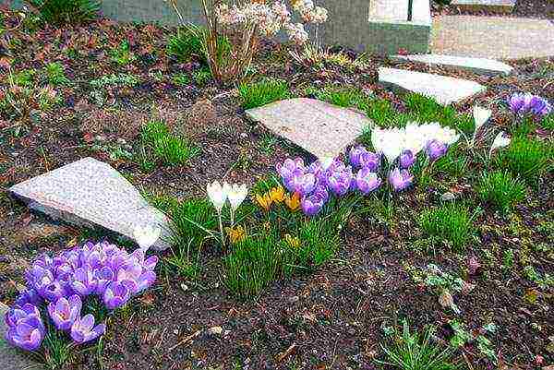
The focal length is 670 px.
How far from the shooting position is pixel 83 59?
15.7 feet

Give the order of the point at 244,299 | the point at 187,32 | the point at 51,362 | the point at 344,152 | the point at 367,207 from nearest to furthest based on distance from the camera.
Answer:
the point at 51,362, the point at 244,299, the point at 367,207, the point at 344,152, the point at 187,32

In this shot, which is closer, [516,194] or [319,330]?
[319,330]

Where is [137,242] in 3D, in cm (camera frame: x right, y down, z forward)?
(-55, 23, 266)

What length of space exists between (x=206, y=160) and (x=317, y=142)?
0.60 meters

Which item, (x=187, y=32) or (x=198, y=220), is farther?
(x=187, y=32)

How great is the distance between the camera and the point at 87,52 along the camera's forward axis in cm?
493

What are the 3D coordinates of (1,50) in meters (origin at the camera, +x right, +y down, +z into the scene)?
(-1.96, -0.96, 4.79)

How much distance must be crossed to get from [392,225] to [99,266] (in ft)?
4.14

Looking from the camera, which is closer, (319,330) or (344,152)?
(319,330)

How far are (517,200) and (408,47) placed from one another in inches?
103

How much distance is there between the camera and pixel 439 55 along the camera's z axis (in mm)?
5527

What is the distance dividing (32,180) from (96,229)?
51cm

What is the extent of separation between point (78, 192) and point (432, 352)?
1717 mm

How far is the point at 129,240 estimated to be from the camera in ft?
8.98

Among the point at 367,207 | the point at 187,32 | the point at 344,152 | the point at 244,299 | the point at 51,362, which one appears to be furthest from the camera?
the point at 187,32

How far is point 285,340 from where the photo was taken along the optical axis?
2.30 metres

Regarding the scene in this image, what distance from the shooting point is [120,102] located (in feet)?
13.5

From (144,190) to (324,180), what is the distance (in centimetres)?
89

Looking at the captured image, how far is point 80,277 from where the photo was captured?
2.16 metres

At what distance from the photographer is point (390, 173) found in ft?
9.57

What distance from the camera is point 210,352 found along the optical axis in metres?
2.25

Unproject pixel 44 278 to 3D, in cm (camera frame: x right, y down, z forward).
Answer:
(-74, 30, 216)
